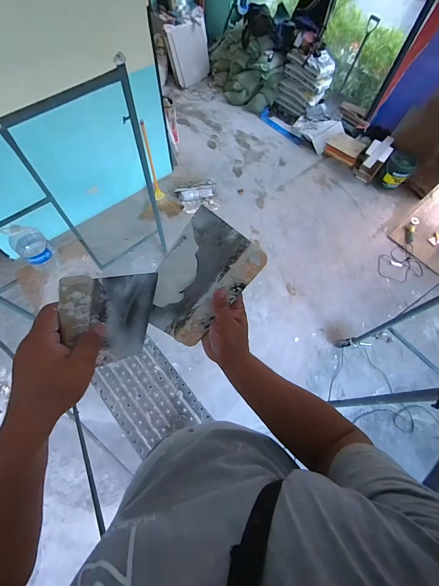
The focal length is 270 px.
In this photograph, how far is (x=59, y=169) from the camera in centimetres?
210.5

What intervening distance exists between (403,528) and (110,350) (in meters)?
0.359

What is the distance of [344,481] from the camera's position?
0.299 metres

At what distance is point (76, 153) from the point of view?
206.1 centimetres

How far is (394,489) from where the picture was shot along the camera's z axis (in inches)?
10.53

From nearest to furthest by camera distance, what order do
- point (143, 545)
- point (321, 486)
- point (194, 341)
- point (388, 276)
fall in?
1. point (143, 545)
2. point (321, 486)
3. point (194, 341)
4. point (388, 276)

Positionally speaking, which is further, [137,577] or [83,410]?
[83,410]

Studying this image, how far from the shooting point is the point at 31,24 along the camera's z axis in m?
1.755

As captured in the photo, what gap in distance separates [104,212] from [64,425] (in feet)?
5.958

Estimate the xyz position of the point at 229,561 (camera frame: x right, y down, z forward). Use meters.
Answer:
(0.008, 0.217, 0.216)

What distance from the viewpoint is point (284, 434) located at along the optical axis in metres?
0.425

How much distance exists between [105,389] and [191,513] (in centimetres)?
126.7

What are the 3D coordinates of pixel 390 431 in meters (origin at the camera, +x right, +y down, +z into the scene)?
(1.298, 1.050, 2.029)

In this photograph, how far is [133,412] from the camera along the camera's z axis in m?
1.334

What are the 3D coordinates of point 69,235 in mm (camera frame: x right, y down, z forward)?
(-919, -352, 1636)

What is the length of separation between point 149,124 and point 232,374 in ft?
8.727

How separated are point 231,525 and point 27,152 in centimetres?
247.7

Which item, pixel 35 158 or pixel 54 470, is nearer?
pixel 54 470

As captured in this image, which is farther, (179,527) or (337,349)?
(337,349)

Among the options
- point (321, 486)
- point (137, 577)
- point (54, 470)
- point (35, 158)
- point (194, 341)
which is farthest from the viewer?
point (35, 158)

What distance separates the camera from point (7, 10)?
5.461ft

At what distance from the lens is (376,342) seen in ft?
7.203

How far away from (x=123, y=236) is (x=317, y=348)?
6.666 feet
